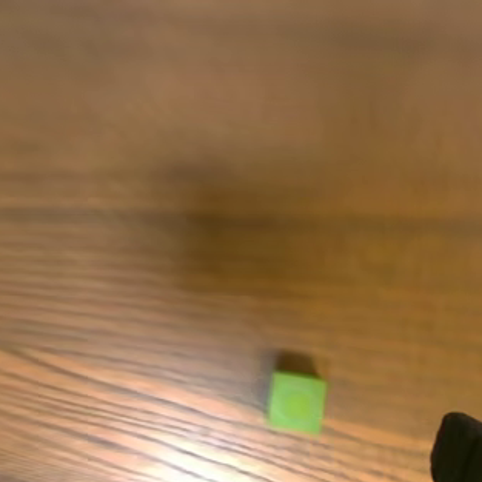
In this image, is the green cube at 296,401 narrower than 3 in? Yep
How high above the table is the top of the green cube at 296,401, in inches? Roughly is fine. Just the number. 1
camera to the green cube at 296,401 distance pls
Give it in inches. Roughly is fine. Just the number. 10
